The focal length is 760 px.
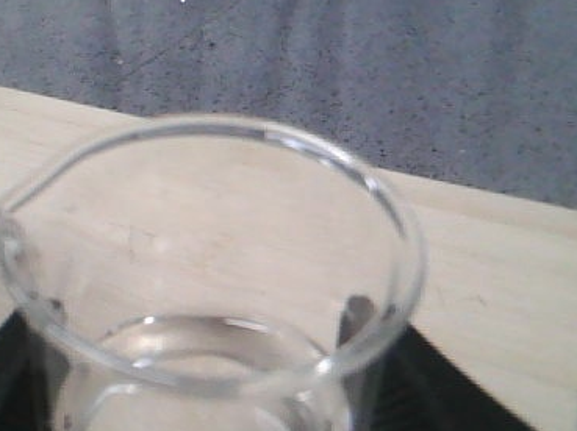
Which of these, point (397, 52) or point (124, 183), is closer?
point (124, 183)

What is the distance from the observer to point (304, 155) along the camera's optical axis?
0.246m

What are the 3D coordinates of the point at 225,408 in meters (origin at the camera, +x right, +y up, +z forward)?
(-0.011, -0.032, 0.131)

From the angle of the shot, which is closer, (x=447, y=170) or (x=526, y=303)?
(x=526, y=303)

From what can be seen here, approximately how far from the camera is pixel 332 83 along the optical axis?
14.36 inches

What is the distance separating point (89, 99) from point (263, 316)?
204 mm

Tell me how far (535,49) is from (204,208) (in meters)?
0.249

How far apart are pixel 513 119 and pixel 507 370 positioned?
0.572 ft

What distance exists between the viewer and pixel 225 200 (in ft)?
0.743

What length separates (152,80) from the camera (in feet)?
1.207

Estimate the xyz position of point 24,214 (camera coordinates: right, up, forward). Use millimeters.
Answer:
(-73, 0, 208)

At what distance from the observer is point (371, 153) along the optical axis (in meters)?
0.305

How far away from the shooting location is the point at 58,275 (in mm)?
198

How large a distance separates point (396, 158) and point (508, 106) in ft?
0.237

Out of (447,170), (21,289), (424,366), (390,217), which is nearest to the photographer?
(424,366)

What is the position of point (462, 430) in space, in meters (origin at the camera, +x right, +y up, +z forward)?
(0.017, -0.022, 0.083)

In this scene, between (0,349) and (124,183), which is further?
(124,183)

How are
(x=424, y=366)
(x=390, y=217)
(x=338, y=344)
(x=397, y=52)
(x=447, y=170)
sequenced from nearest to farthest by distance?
1. (x=424, y=366)
2. (x=338, y=344)
3. (x=390, y=217)
4. (x=447, y=170)
5. (x=397, y=52)

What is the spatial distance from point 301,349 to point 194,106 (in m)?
0.191

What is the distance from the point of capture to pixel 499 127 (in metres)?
0.326

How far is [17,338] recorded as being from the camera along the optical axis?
99 mm

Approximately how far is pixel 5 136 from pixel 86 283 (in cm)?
10.9

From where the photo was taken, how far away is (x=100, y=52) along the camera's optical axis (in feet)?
1.317
